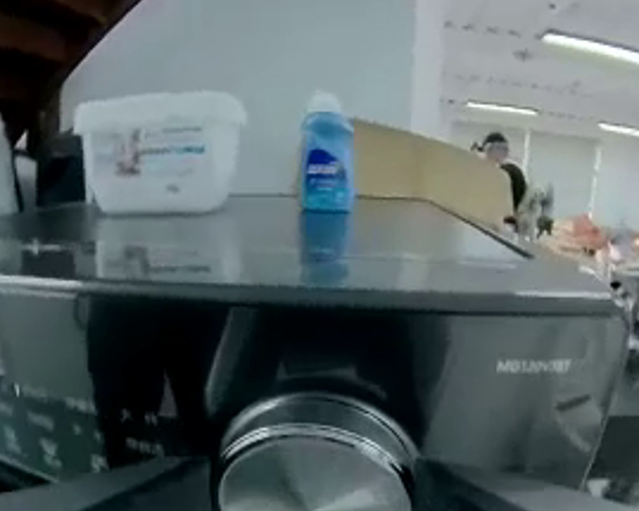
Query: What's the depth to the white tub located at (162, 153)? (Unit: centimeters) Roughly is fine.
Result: 31
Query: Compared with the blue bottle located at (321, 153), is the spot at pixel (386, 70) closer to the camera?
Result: no
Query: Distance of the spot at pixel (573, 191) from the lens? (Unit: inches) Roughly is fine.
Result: 212
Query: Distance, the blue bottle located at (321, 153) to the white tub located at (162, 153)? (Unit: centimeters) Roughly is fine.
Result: 15
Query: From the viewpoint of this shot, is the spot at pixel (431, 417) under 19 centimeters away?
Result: yes
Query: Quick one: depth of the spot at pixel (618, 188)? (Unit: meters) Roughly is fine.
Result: 4.92
